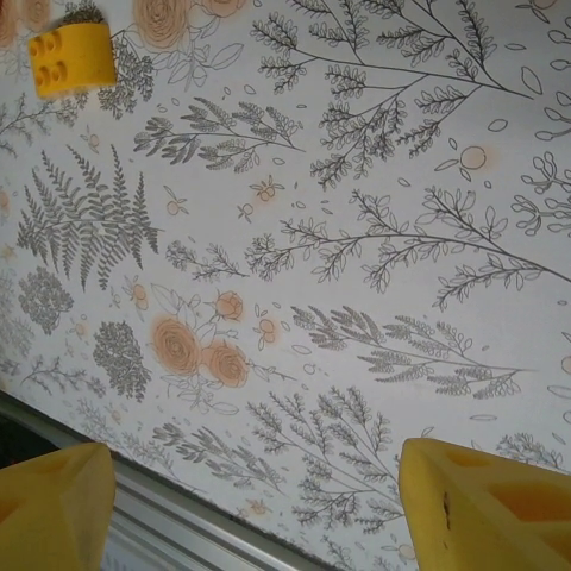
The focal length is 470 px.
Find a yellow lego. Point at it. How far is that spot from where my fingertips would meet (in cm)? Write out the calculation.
Where the fingertips would meet: pixel (256, 462), depth ≈ 9.3 cm
Yellow lego: pixel (71, 56), depth ≈ 25.7 cm
Forward = object depth − fingertip depth = 25.7 − 9.3 = 16.4 cm
Right of the fingertips ≈ -10.1 cm
Down from the fingertips ≈ -16.3 cm
Straight-line distance = √(forward² + right² + down²) = √(16.4² + (-10.1)² + (-16.3)²) = 25.2 cm
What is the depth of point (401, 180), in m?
0.196
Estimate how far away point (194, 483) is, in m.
0.329
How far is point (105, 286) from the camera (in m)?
0.325
